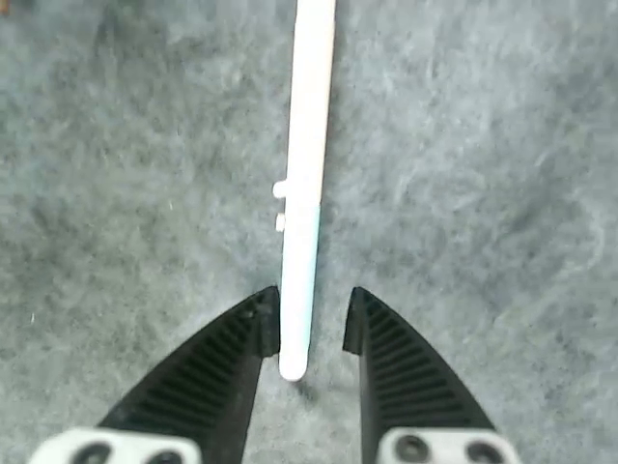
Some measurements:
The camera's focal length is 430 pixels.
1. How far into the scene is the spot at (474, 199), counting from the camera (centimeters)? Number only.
15.8
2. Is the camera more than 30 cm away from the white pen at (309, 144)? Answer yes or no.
no
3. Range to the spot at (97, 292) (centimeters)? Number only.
16.6
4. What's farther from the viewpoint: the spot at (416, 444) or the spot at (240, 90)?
spot at (240, 90)
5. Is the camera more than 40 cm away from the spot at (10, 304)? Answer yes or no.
no
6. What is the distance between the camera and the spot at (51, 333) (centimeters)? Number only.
17.1
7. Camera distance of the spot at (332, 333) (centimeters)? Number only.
17.6
